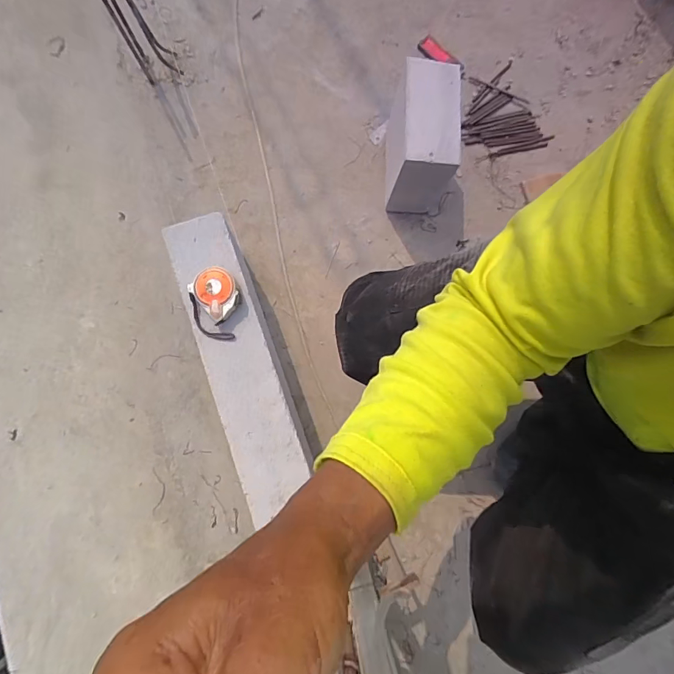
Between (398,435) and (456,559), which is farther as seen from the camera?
(456,559)

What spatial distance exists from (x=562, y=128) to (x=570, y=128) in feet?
0.064

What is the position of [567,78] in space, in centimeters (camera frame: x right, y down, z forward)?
(56.8, -63.6, 97.1)

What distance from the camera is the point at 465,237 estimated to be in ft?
2.972

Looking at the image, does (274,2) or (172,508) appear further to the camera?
(274,2)

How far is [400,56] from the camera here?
0.949m

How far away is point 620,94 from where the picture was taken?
0.964m

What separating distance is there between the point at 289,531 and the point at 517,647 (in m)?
0.461

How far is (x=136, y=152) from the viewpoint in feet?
2.988

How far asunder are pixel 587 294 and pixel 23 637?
107.4 cm

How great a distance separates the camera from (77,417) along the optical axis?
0.867 meters

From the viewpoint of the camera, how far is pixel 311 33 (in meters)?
0.943

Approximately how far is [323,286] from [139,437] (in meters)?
0.477

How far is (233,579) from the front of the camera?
148mm

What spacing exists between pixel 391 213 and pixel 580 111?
0.545m

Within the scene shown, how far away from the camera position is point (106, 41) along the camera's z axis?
0.938 metres

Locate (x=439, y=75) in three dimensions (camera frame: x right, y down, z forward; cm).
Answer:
(18.2, -46.4, 70.3)

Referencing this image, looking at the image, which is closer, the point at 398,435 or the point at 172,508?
the point at 398,435

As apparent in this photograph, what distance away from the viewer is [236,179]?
0.890m

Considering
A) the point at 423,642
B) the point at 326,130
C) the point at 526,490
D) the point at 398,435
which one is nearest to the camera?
the point at 398,435

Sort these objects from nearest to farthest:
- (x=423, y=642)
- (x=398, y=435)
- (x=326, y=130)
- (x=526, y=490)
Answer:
(x=398, y=435)
(x=526, y=490)
(x=423, y=642)
(x=326, y=130)

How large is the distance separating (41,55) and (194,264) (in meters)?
0.792

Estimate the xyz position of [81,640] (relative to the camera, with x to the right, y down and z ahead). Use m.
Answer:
(-0.454, 0.538, 0.810)
